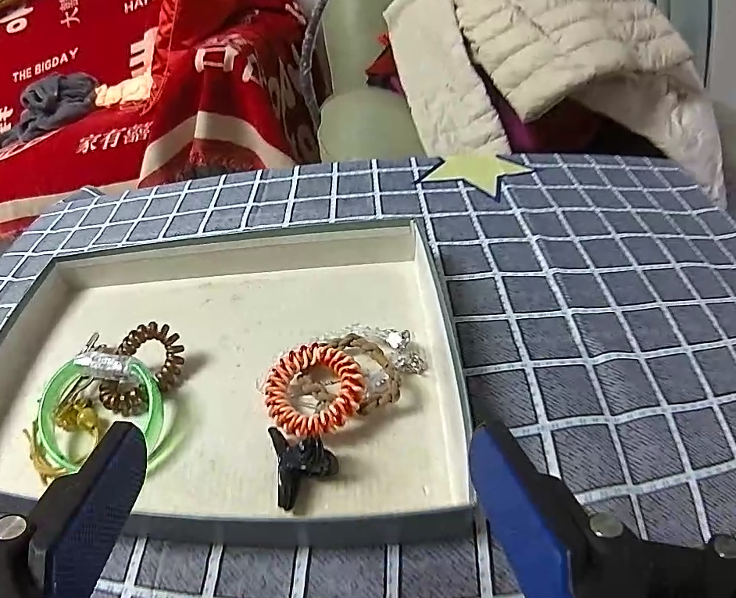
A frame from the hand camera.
Question: What's the range from the camera to the tray at 231,522 in mm? Number only.
Answer: 166

Question: Does the surface at 693,454 lie beyond 500 millimetres of the camera? Return a boolean.
Answer: False

Question: I'd like the distance from the camera to the surface at 659,161. Give it in mm. Number only.
Answer: 471

Question: Which object has the greater depth, the surface at 273,254 or the surface at 374,420?
Answer: surface at 273,254

Question: Depth of the surface at 380,238 from the viewer in mm? Number only.
Answer: 334

Question: What's the z-distance of the surface at 523,247 from the camera in mm? Number only.
Answer: 353

Question: What depth does the camera see the surface at 181,75 at in mm? Number only.
Answer: 841

Question: how far apart the surface at 273,254 and the tray at 231,522
Give it in mm. Number only.
Answer: 209

